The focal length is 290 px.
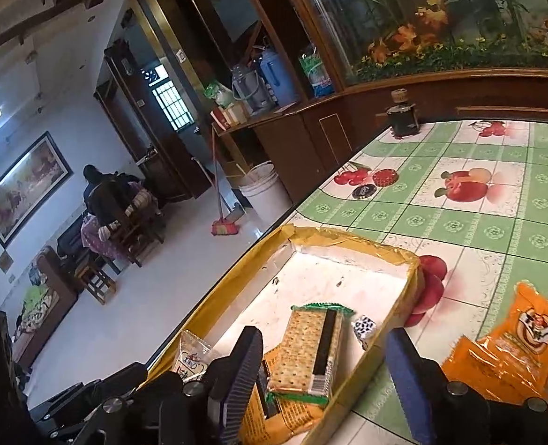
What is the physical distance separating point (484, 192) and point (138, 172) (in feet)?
16.533

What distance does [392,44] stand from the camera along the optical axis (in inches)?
40.79

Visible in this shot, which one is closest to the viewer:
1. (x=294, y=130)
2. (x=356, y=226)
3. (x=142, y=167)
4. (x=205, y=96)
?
(x=356, y=226)

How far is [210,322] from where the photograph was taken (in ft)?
1.009

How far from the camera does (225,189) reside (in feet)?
8.989

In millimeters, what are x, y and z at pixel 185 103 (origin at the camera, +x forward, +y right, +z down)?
(2230, -774, -1015)

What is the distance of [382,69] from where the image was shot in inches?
45.21

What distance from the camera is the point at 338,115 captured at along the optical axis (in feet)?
4.592

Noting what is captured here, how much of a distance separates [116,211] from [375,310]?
10.316ft

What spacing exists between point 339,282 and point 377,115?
1223mm

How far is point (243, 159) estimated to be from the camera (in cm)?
218.0

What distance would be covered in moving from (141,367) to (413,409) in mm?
224

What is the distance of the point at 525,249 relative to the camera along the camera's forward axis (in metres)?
0.198

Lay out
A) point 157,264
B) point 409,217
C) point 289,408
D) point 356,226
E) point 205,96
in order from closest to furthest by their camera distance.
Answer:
1. point 289,408
2. point 409,217
3. point 356,226
4. point 205,96
5. point 157,264

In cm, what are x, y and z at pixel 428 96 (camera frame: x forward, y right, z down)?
(102.6, 62.9, -56.5)

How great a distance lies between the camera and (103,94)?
3.910 metres

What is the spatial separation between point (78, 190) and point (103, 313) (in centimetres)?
248.6

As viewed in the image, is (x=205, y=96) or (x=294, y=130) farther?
(x=205, y=96)

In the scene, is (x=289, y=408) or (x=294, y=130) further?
(x=294, y=130)

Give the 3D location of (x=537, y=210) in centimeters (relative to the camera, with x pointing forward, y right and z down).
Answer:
(22.1, 28.7, -2.6)

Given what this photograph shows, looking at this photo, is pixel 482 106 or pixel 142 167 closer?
pixel 482 106

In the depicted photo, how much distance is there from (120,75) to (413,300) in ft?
13.134

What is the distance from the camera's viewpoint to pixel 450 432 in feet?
0.142
